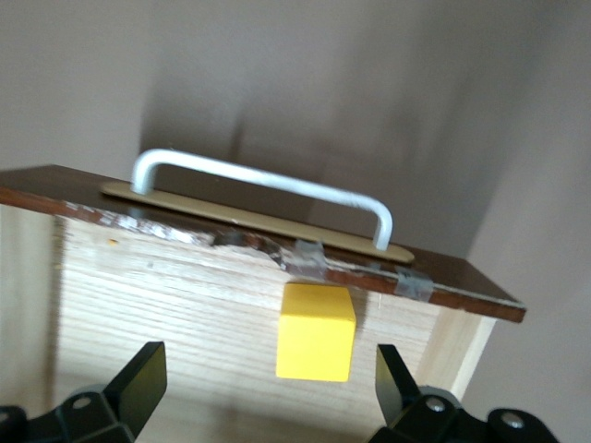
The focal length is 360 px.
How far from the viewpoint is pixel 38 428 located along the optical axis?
0.332 feet

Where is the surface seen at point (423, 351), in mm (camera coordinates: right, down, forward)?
(102, 104, 288)

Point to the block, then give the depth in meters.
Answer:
[318,331], 0.232 meters

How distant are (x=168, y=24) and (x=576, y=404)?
62.8cm

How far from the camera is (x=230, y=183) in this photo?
365 mm

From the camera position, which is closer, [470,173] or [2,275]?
[2,275]

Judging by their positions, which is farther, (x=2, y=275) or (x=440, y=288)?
(x=2, y=275)

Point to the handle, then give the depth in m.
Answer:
[267,185], 0.224 m

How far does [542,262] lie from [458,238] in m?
0.097

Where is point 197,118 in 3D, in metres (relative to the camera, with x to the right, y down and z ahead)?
(-0.098, -0.101, 0.346)

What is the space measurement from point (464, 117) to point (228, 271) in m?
0.259

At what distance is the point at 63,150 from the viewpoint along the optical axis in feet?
1.198

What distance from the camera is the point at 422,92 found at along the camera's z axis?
0.330 meters

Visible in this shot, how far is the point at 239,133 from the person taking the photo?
349mm

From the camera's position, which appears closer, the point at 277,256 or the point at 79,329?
the point at 277,256

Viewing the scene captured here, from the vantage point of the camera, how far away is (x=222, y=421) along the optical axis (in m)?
0.319

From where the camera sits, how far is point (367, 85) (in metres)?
0.331

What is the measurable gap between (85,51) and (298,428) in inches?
15.74

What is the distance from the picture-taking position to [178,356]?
29.9cm
